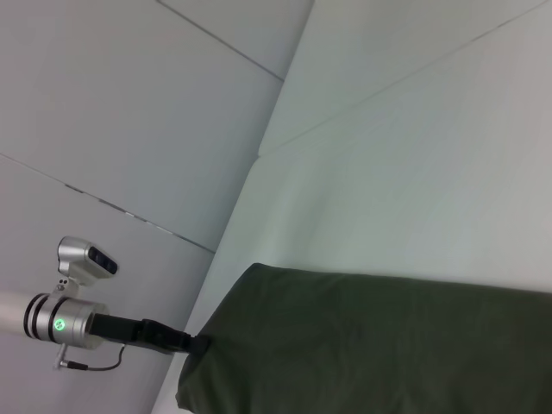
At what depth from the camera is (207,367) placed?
651 mm

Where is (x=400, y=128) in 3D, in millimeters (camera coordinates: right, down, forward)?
(139, -94, 610)

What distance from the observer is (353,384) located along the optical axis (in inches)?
17.08

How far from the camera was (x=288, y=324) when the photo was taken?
56.5 centimetres

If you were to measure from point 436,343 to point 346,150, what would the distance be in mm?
381

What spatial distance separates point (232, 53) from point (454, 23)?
2.052 ft

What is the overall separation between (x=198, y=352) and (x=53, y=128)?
0.551 m

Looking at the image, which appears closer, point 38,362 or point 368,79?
point 368,79

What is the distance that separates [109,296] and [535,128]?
0.827m

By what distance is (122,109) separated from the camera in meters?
1.038

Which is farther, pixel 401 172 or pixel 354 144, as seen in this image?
pixel 354 144

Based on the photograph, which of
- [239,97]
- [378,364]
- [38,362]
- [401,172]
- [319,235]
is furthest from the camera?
[239,97]

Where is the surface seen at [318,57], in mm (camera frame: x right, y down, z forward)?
(72, -295, 1014)

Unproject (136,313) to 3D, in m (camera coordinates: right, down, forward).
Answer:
(-0.283, 0.204, 1.030)

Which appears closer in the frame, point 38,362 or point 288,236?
point 288,236

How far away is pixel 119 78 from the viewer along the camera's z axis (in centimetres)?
103.7

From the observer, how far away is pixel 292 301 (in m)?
0.587

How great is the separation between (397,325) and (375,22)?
0.566 metres

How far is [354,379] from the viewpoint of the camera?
43.6cm

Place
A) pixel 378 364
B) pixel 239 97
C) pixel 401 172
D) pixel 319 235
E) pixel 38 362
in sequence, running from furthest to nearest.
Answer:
pixel 239 97
pixel 38 362
pixel 319 235
pixel 401 172
pixel 378 364

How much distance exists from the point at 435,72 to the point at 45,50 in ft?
2.412

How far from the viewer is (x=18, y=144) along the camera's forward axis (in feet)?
3.134

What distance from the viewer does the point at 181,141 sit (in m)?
1.086
